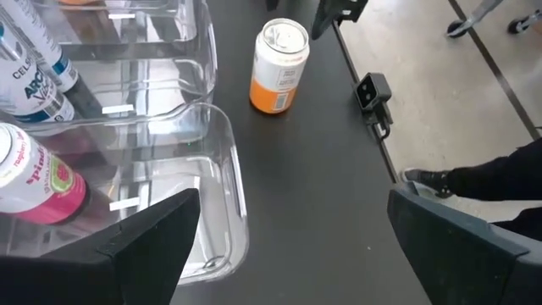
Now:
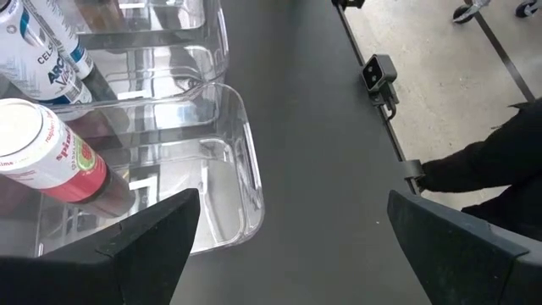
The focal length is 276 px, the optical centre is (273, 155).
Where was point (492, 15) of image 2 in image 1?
[485, 30]
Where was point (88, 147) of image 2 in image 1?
[65, 167]
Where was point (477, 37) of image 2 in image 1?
[470, 52]
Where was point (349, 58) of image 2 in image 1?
[343, 76]
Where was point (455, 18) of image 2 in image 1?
[449, 32]
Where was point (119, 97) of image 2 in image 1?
[105, 112]
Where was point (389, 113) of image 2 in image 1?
[382, 132]
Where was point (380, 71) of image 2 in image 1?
[374, 90]
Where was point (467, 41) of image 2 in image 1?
[461, 55]
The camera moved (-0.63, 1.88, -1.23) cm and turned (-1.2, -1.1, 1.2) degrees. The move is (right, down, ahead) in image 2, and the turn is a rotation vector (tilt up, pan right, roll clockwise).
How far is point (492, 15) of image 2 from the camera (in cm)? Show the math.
In image 1: (485, 30)
Lens distortion: small
With the camera's turn undone = (485, 30) rotated by (1.2, 1.1, -1.2) degrees = (493, 16)
Parallax in x = 493 - 492 = 1 px, too small to triangulate
Depth by eye ≈ 201.5 cm
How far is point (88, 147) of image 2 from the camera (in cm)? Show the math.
In image 1: (65, 167)
Lens distortion: small
With the camera's turn undone = (65, 167) rotated by (1.2, 1.1, -1.2) degrees = (74, 165)
Parallax in y = 165 - 147 = 18 px
Pixels from centre = 165 - 155 = 10 px
Depth = (focal length * move down - pixels from centre * move ahead) / parallax = (276 * 1.88 - 10 * (-1.23)) / 18 = (518.88 - (-12.3)) / 18 = 531.18 / 18 = 29.5 cm
